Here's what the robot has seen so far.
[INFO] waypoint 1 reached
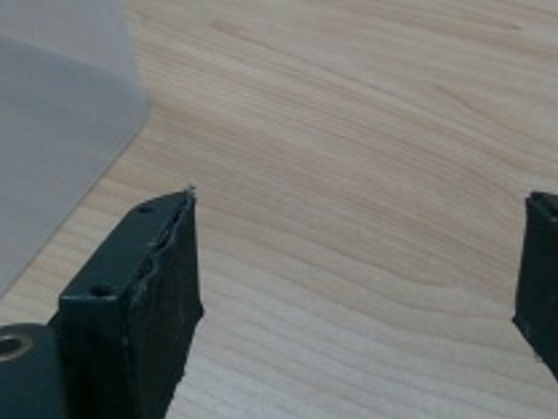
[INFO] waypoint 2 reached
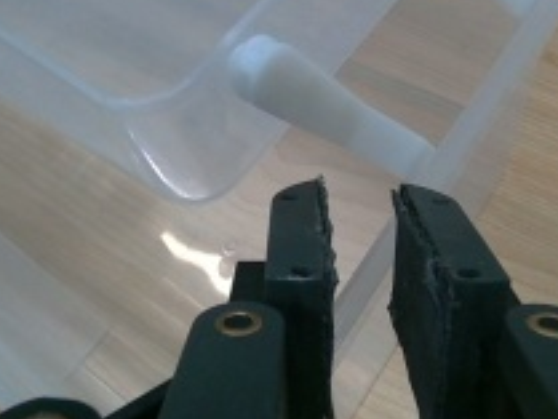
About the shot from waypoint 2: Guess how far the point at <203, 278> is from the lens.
approx. 0.227 metres
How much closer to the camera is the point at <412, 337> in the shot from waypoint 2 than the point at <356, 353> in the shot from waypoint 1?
0.100 metres
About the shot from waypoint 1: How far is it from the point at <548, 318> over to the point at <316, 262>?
approx. 0.123 metres
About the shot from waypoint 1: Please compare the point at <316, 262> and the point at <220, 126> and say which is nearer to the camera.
the point at <316, 262>
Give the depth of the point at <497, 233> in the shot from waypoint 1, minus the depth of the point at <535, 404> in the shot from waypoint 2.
0.152 metres
